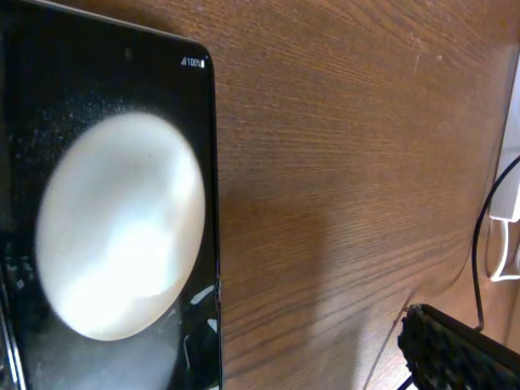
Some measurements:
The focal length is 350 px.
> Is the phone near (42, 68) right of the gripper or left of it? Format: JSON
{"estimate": "left"}
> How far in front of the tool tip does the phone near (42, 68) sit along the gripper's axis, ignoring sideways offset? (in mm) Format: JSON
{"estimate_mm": 11}
